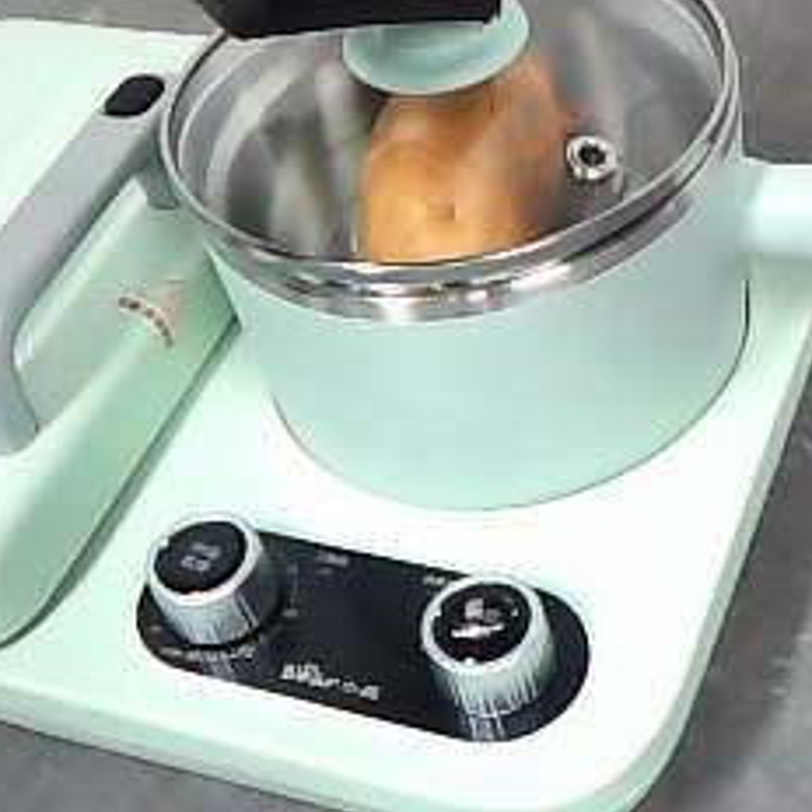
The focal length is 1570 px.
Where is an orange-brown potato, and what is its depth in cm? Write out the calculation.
Pixel: (456, 169)
Edges: (362, 182), (561, 142)
Size in pixels = √((561 − 362)² + (182 − 142)²) = 203 px
Actual size ≈ 5.8 cm
Depth = focal length × actual size ÷ size in pixels = 1570 × 5.8 ÷ 203 = 44.9 cm
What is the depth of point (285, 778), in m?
0.425
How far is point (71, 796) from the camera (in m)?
0.483
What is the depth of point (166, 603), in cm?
42.9
